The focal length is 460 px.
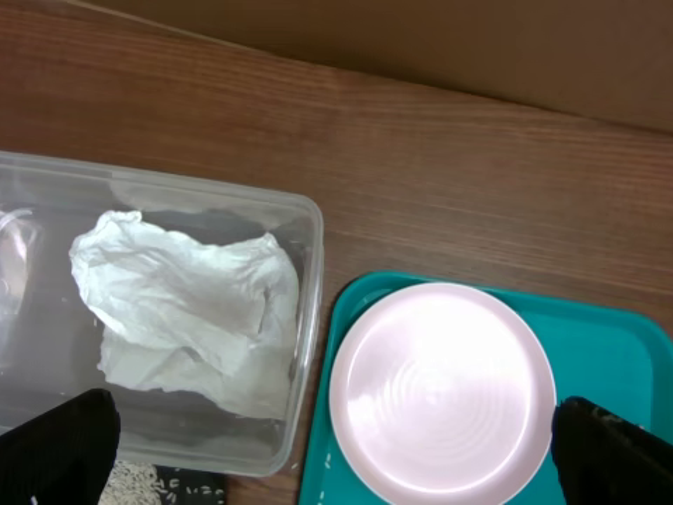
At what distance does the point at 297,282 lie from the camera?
0.391 metres

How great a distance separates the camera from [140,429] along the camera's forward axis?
38.0 cm

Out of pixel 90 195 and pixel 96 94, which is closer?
pixel 90 195

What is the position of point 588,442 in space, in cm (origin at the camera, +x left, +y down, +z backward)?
(-4.6, 3.5, -8.3)

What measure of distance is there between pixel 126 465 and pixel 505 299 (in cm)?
35.2

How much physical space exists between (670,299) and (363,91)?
34.9 centimetres

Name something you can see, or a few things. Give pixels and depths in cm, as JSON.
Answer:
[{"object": "pink plate", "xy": [440, 393], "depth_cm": 39.2}, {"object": "crumpled napkin", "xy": [191, 309], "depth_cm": 34.4}]

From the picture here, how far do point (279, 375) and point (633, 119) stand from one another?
409mm

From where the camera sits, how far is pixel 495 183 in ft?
1.424

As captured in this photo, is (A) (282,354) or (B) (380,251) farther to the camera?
(B) (380,251)

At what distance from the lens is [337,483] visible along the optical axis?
0.377m

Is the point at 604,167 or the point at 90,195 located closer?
the point at 90,195

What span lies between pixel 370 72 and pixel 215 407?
0.344 m

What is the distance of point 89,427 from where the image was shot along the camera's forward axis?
0.084m

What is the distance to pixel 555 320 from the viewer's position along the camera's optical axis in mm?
407

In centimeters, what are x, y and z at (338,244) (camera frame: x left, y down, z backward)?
(-0.2, -0.7, -41.9)

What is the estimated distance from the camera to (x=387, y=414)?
0.388 metres

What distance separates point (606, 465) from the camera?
0.077 metres
